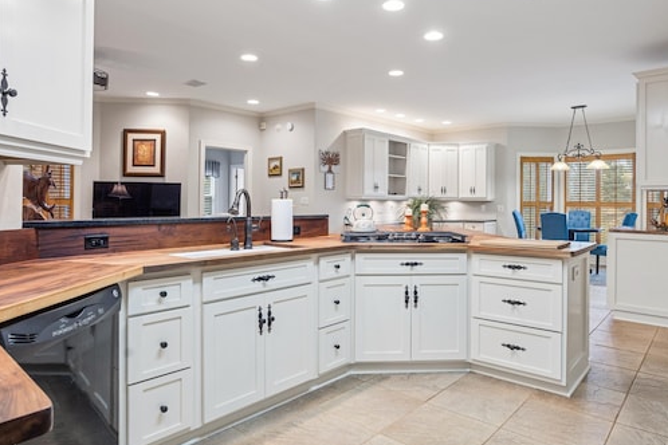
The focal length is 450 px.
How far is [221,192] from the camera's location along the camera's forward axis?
9588 mm

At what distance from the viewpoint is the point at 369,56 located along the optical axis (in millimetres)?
4371

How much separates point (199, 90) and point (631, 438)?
545cm

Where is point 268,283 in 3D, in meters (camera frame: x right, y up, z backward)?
(-0.35, -0.34, -2.50)

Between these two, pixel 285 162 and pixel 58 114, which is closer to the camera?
pixel 58 114

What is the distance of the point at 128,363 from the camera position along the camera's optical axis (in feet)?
6.34

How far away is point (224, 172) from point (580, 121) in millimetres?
6737

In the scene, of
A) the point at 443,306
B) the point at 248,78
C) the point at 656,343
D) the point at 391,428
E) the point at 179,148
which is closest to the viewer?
the point at 391,428

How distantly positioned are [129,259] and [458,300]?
2.02 metres

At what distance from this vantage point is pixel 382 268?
304 centimetres

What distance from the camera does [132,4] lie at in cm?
338

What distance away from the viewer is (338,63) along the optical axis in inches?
180

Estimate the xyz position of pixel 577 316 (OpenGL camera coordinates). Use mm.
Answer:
(1543, -599, -2763)

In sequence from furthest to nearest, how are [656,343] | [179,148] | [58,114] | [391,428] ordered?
[179,148], [656,343], [391,428], [58,114]

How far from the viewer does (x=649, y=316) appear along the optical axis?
4268 millimetres

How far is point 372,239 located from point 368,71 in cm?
234

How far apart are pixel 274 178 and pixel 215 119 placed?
1143 mm

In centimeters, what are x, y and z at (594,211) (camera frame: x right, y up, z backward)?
(453, 20, -760)

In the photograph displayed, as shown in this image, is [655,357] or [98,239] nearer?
[98,239]

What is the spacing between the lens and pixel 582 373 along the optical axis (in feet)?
9.56

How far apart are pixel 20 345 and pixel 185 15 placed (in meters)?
2.94

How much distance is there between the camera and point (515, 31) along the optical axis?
369cm

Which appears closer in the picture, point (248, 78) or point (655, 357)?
point (655, 357)
